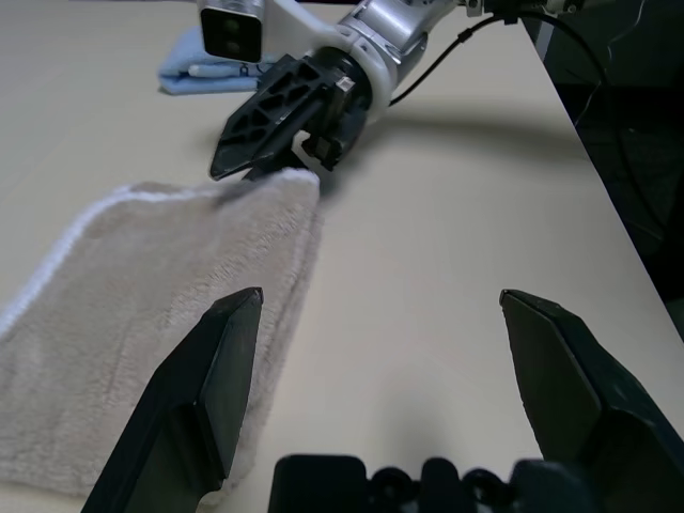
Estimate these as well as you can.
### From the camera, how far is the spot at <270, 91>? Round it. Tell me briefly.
The camera is separated from the spot at <270, 91> by 26 cm.

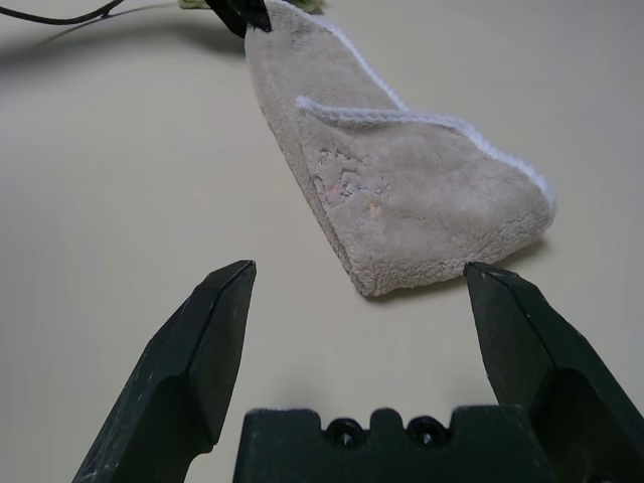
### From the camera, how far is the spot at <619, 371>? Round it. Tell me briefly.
The camera is separated from the spot at <619, 371> by 21 cm.

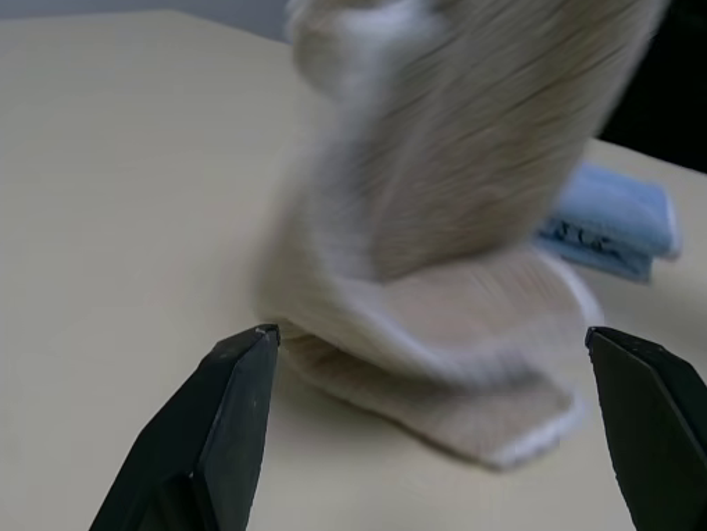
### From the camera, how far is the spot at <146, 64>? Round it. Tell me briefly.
The camera is separated from the spot at <146, 64> by 79 cm.

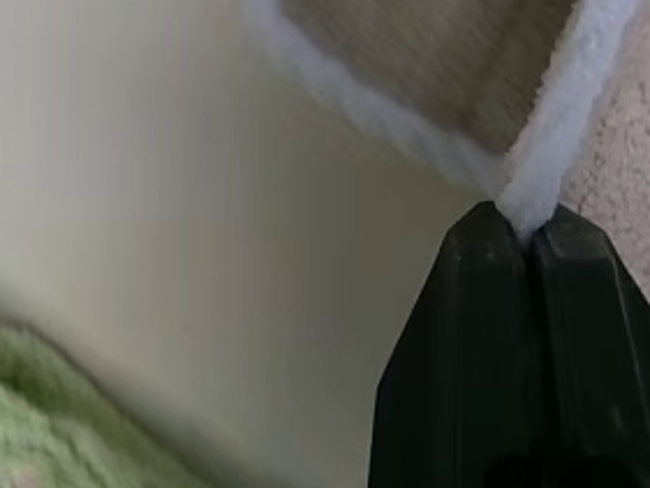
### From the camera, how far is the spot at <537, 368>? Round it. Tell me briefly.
The camera is separated from the spot at <537, 368> by 9 cm.

